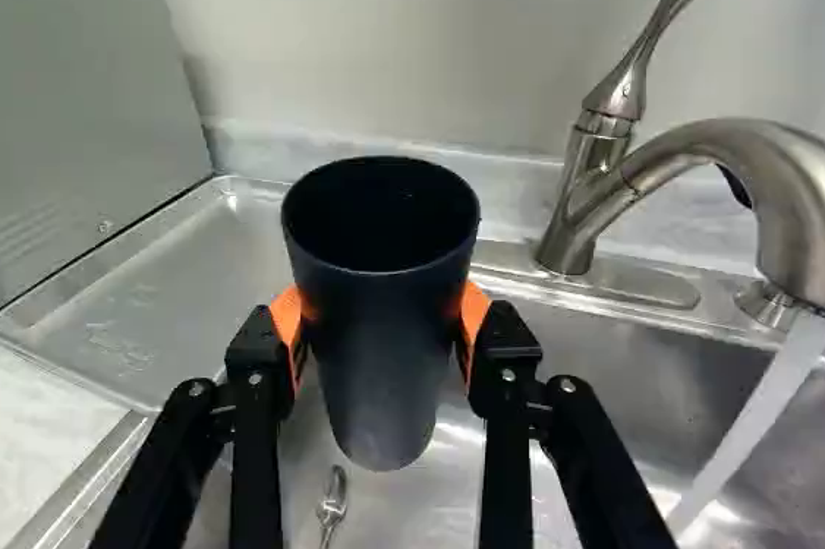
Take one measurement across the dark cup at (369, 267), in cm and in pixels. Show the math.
True size ≈ 15.6 cm
Endpoints: (337, 440), (391, 157)
Apparent size = √((391 − 337)² + (440 − 157)²) = 288 px
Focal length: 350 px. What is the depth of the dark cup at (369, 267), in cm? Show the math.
Distance = focal length × true size / apparent size = 350 × 15.6 / 288 = 19.0 cm
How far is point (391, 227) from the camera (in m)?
0.192
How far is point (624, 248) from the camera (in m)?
0.418
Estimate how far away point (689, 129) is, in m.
0.198
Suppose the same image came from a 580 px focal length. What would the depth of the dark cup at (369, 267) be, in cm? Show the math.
Distance = focal length × true size / apparent size = 580 × 15.6 / 288 = 31.4 cm
